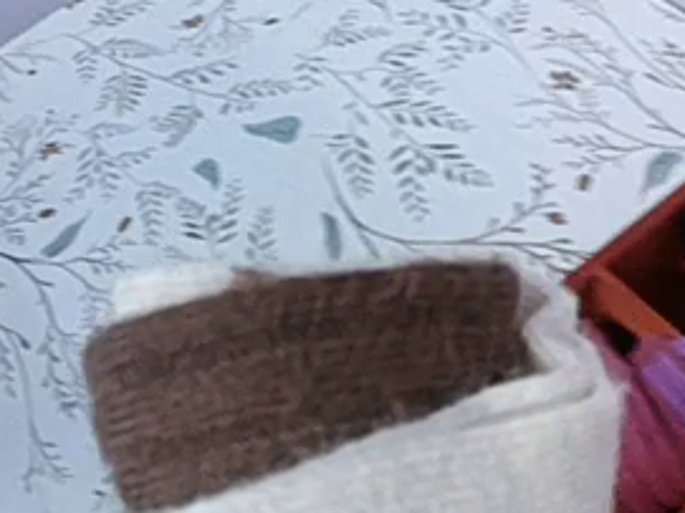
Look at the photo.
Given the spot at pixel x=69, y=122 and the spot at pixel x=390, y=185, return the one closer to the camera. the spot at pixel x=390, y=185
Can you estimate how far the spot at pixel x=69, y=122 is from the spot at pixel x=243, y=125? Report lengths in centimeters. 11.0 centimeters
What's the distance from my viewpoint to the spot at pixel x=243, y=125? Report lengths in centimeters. 43.5 centimeters
